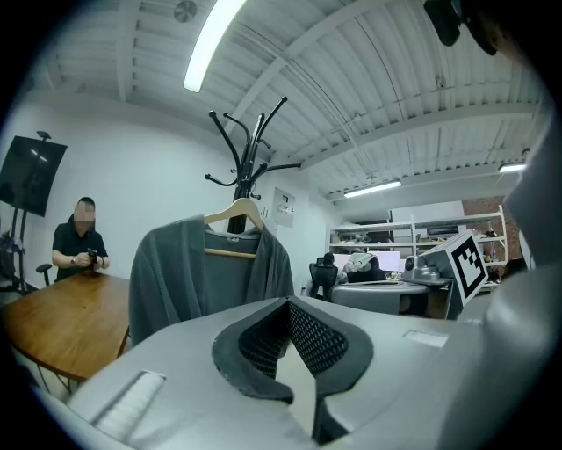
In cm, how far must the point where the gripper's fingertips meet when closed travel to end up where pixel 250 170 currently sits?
40.7

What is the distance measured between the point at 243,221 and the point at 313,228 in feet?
7.85

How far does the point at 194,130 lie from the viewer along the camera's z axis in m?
1.39

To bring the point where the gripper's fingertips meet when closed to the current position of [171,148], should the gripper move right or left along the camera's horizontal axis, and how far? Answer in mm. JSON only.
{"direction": "left", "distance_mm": 1386}

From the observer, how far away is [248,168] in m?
0.41

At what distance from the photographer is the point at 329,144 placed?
1.83 meters

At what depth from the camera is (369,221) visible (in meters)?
3.78

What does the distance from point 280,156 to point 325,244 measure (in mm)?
2061

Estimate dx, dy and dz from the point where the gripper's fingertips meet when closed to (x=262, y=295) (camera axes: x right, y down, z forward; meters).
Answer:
(-0.069, 0.153, 0.258)

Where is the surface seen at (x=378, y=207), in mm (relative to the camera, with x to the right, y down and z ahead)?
(2345, -468, 2841)

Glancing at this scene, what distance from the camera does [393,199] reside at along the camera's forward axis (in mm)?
2508

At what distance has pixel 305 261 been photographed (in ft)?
7.89

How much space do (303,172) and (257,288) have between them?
2.55 metres

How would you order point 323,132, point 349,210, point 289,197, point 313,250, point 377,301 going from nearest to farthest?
point 377,301
point 323,132
point 289,197
point 313,250
point 349,210

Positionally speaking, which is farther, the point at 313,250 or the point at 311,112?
the point at 313,250

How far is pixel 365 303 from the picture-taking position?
0.355ft

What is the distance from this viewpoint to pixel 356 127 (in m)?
1.41

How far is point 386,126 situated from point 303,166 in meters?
1.47

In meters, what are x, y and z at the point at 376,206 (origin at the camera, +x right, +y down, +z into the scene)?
(2.224, -0.499, 2.790)

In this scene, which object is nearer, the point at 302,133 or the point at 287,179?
the point at 302,133

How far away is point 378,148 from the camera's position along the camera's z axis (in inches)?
65.81

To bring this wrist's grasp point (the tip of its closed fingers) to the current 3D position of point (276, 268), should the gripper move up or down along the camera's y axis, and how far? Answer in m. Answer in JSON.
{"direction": "down", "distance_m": 0.081}

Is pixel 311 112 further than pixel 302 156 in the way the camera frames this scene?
No

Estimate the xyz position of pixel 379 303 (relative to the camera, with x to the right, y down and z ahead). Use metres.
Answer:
(0.093, 0.074, 0.101)

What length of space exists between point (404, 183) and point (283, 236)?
2.73 m

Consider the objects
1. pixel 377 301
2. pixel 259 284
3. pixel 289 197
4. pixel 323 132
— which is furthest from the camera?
pixel 289 197

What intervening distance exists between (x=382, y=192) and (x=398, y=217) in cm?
173.4
